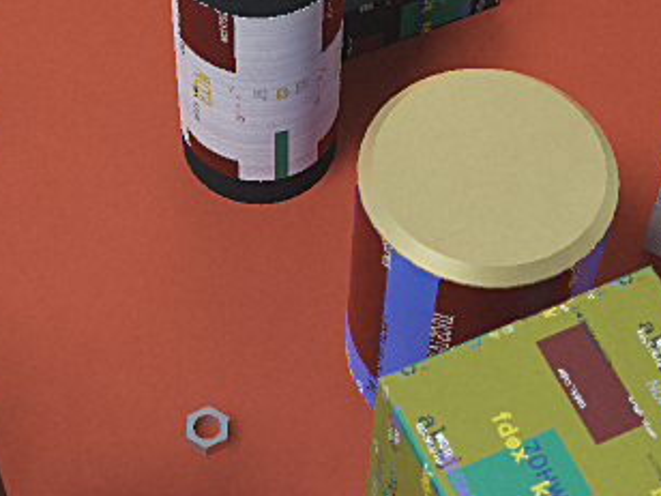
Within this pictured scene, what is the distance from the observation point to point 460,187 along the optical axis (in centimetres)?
49.7

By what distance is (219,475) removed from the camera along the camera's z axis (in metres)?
0.57

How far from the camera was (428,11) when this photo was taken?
653 millimetres

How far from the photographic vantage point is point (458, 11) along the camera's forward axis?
66.2 cm

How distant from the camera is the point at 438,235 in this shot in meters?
0.49

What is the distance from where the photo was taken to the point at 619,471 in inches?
14.05

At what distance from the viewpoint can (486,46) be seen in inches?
26.06

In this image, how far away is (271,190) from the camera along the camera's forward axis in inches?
24.25
